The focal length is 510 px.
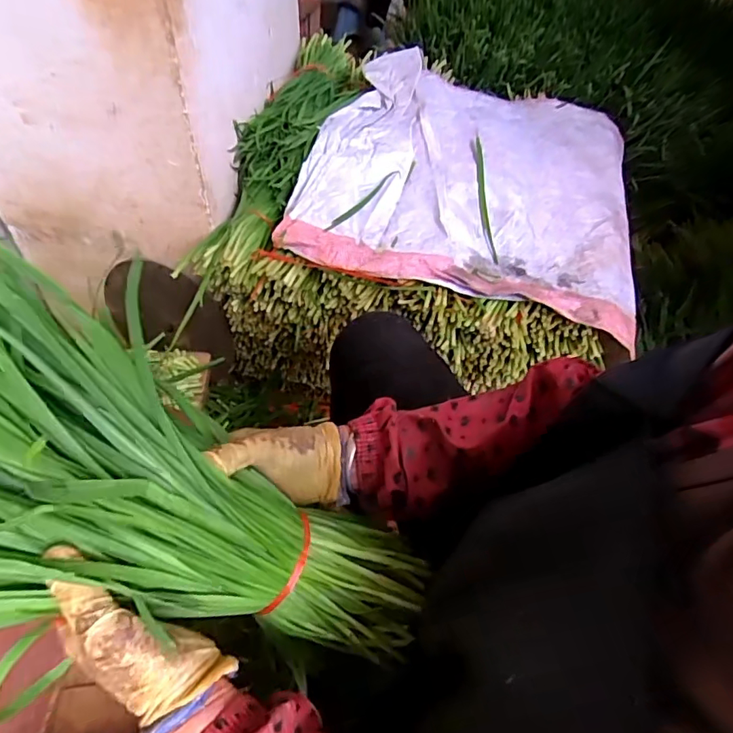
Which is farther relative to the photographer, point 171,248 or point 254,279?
point 171,248

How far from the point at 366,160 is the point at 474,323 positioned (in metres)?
0.320

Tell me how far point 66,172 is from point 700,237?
1212 millimetres

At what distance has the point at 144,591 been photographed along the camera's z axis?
0.320 m

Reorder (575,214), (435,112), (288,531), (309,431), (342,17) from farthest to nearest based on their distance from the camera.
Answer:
1. (342,17)
2. (435,112)
3. (575,214)
4. (309,431)
5. (288,531)

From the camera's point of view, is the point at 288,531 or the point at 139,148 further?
the point at 139,148

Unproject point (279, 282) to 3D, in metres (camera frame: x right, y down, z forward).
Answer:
(-0.125, -0.122, 0.736)

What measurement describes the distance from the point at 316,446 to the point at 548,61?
1083 mm

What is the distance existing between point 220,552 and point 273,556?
0.124 feet

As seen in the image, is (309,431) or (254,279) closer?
(309,431)

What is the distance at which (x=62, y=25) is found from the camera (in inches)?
23.78

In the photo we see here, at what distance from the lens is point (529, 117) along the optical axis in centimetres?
97.3

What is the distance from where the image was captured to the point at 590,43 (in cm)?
115.1

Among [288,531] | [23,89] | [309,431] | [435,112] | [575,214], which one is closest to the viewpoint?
[288,531]

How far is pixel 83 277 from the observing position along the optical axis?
2.951ft

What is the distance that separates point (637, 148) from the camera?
107.3cm

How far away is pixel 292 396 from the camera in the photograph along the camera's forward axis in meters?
1.002

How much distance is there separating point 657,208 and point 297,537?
1196mm

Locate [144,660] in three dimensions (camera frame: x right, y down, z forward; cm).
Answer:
(-12.5, 16.5, 28.5)

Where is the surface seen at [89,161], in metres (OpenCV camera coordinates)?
(-0.401, -0.296, 0.735)

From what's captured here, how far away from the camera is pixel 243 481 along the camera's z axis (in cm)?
37.4

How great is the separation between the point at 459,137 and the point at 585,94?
0.367 meters

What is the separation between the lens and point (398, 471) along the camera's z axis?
0.390m
